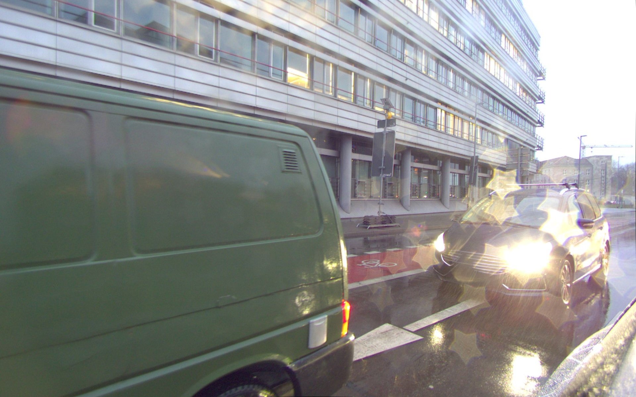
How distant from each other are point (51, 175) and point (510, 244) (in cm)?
507

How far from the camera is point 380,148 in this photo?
1522 centimetres

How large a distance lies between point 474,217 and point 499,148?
1165 inches

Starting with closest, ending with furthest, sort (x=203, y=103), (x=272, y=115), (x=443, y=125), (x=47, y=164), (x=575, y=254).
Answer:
1. (x=47, y=164)
2. (x=203, y=103)
3. (x=272, y=115)
4. (x=575, y=254)
5. (x=443, y=125)

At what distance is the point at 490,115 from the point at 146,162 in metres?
33.2

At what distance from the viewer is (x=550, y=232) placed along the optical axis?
4760mm

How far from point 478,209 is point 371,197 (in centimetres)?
1294

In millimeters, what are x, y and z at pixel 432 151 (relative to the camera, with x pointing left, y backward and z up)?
(-8508, -23632, 3010)

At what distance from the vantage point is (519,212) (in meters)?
7.33

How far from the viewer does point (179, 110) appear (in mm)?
1369

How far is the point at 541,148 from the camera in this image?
4708 cm

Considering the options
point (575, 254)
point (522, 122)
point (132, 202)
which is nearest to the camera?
point (132, 202)

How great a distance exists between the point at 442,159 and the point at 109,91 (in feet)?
89.2

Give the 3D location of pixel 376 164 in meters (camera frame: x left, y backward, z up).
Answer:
(-2.94, -15.37, 1.35)

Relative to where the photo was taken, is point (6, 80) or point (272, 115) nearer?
point (6, 80)

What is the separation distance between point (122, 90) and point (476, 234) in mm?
5035

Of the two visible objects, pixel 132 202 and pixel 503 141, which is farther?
pixel 503 141

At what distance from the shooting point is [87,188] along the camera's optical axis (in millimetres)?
1046

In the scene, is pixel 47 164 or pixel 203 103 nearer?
pixel 47 164

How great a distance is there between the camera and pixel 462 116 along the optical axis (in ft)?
84.7

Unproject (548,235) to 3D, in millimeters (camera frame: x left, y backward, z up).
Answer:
(-3304, -4639, -550)

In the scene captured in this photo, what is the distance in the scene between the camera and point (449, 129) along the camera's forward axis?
2514cm

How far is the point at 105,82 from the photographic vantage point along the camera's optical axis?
130 centimetres
